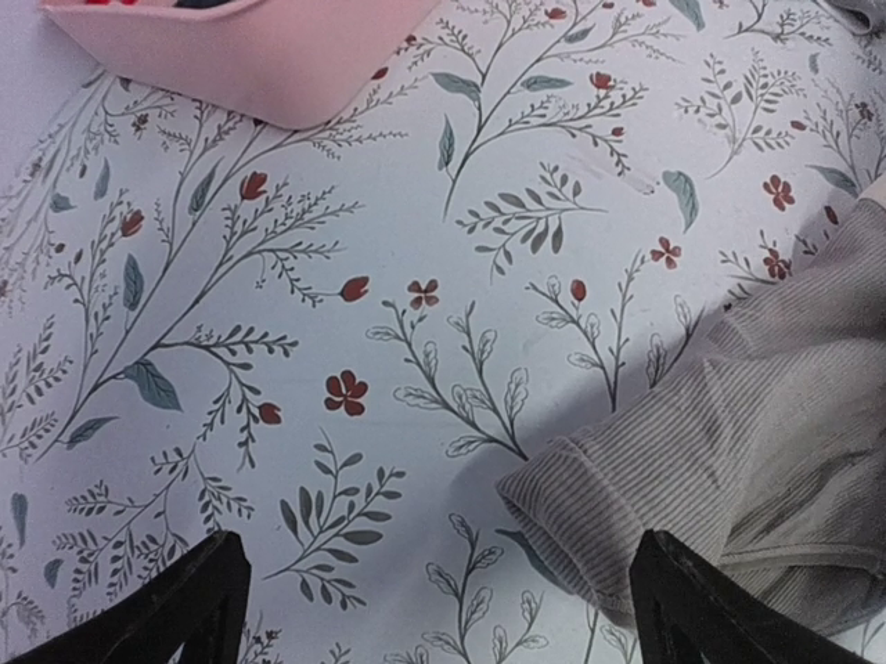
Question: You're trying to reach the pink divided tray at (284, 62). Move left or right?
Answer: Left.

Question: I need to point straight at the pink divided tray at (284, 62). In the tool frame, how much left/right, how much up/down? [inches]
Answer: Left by 2.3 in and up by 4.4 in.

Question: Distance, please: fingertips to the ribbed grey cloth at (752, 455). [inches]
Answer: Approx. 3.6 in.

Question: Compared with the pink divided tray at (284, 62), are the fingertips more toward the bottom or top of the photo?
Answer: Bottom.

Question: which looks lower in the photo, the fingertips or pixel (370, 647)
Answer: Pixel (370, 647).

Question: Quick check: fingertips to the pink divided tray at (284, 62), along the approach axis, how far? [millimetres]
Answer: Approx. 116 mm.

